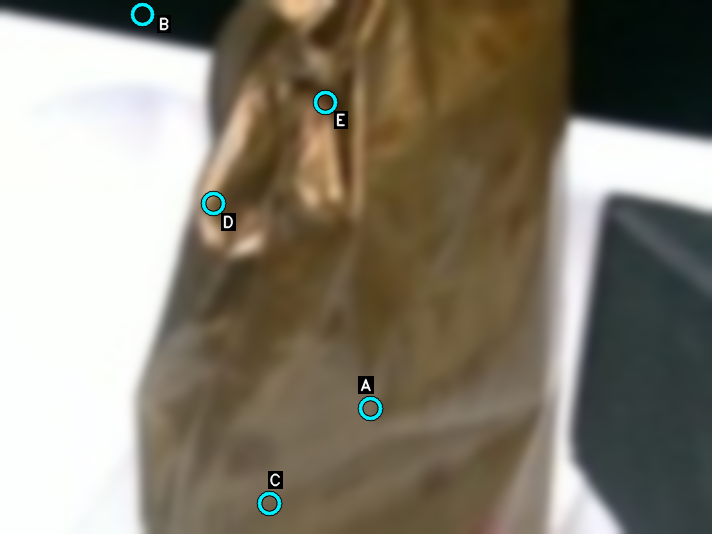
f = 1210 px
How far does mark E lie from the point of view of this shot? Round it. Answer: 0.13 m
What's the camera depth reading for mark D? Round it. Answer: 0.13 m
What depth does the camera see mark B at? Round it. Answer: 1.28 m
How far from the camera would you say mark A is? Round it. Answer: 0.14 m
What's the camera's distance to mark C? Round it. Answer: 0.13 m
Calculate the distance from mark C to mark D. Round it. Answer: 0.03 m
